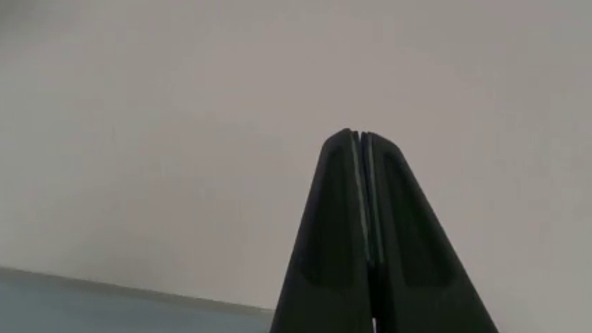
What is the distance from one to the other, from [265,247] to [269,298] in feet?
0.122

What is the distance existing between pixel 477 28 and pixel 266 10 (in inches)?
9.13

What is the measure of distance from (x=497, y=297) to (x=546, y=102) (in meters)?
0.210

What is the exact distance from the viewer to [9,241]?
33.0 cm

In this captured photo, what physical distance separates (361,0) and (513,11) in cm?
17.5

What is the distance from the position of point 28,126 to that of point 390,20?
14.39 inches

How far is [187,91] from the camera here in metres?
0.422

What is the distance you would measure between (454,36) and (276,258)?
0.315 m

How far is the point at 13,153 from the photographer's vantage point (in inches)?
14.89

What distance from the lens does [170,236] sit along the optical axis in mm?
333

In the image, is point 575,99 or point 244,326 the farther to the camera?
point 575,99

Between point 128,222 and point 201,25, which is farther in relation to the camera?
point 201,25

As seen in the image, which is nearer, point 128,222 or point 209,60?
point 128,222

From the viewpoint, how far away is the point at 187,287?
311 mm

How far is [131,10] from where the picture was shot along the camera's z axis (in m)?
0.503

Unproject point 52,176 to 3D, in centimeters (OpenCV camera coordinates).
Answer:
(-18.8, 0.7, 36.4)

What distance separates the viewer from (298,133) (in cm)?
39.1

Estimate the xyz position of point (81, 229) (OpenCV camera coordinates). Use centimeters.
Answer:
(-15.3, 4.5, 33.6)

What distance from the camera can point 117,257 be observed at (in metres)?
0.324

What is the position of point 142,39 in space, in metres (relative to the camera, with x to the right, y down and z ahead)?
(-0.154, -0.129, 0.470)

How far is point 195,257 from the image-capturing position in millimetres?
323
